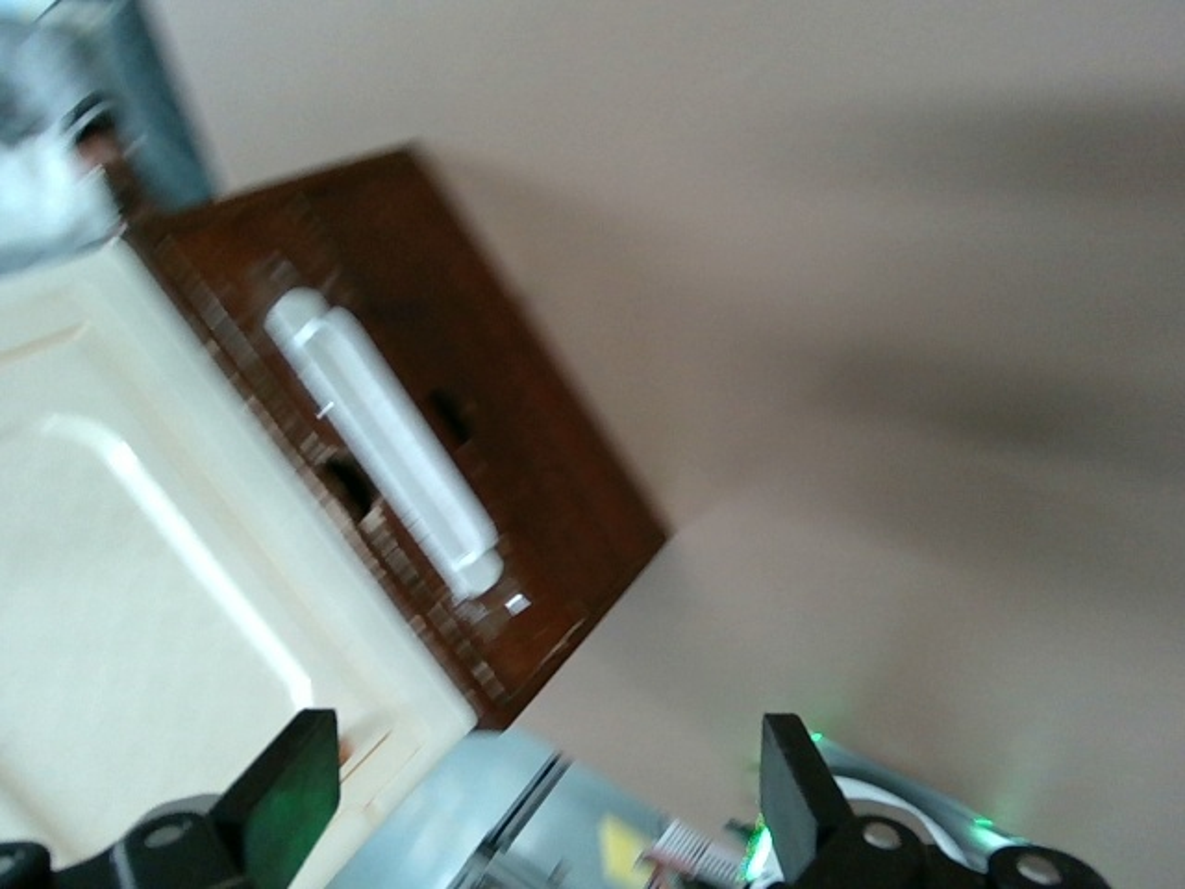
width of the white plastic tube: 4 centimetres
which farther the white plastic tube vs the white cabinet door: the white plastic tube
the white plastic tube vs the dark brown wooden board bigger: the dark brown wooden board
